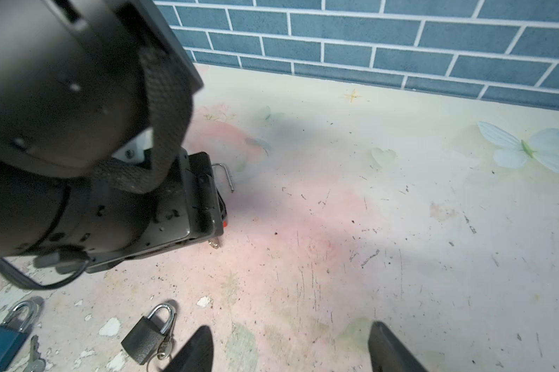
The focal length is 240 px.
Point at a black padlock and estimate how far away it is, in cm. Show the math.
Pixel: (142, 341)
Edges: (138, 321), (163, 341)
Size in the image = √((163 − 138)² + (341 − 321)²) = 32 px
Real size ≈ 3.2 cm
Depth = focal length × real size ÷ size in the image = 240 × 3.2 ÷ 32 = 24.0 cm
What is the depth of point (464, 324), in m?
0.224
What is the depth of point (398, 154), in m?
0.336
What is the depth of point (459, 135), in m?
0.342
